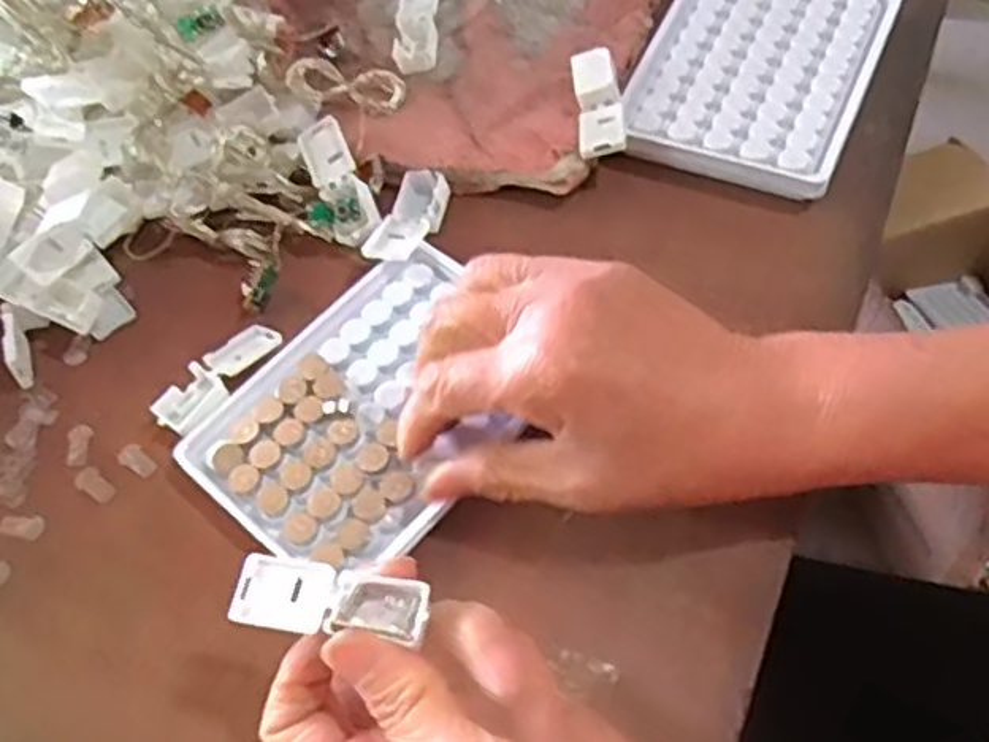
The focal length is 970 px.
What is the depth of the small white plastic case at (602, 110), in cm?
41.5
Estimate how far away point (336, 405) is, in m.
0.355
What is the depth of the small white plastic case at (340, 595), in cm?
27.2
